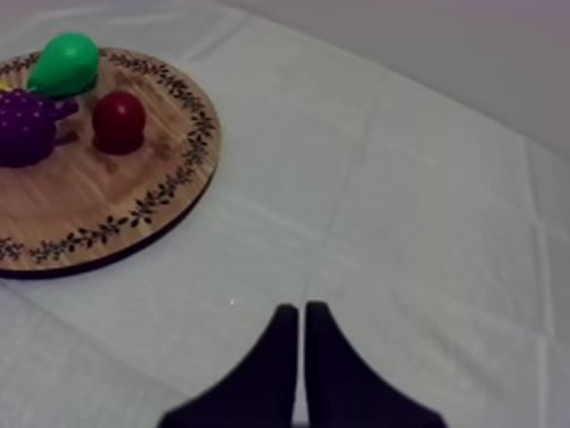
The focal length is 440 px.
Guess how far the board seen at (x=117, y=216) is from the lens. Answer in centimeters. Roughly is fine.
about 31 centimetres
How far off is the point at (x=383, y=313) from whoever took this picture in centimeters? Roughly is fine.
about 31 centimetres
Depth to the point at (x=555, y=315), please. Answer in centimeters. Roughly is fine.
about 34 centimetres
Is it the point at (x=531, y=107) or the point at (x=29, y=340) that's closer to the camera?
the point at (x=29, y=340)
